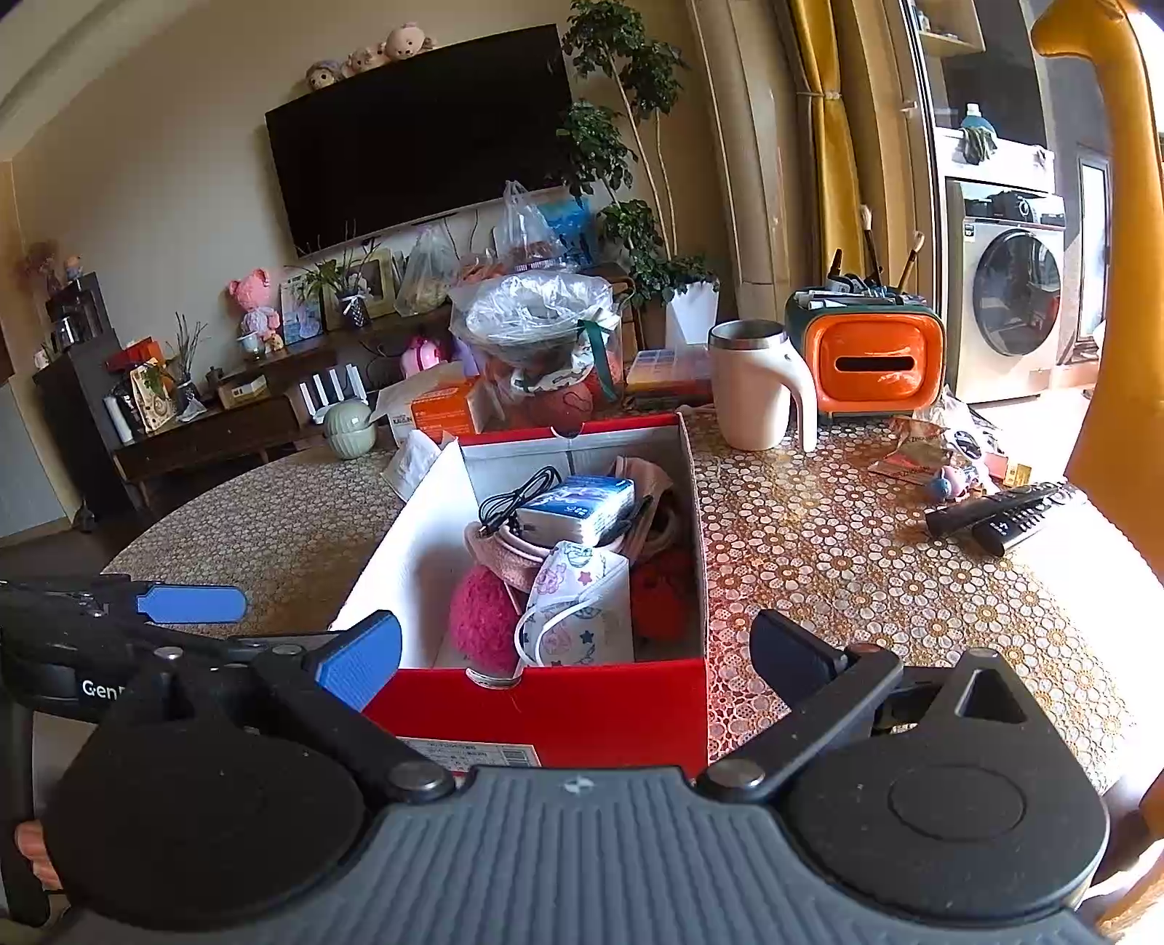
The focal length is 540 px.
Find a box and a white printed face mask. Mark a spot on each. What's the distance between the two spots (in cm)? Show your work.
Box: at (636, 713), depth ~ 22.5 cm
White printed face mask: at (575, 621), depth ~ 30.8 cm
Gap in the image plane ~ 3.8 cm
Depth gap = 30.8 - 22.5 = 8.3 cm
Distance = sqrt(gap in the image plane**2 + depth gap**2) = sqrt(3.8**2 + 8.3**2) = 9.1 cm
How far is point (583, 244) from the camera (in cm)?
183.6
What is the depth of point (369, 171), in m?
1.57
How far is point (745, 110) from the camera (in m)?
1.42
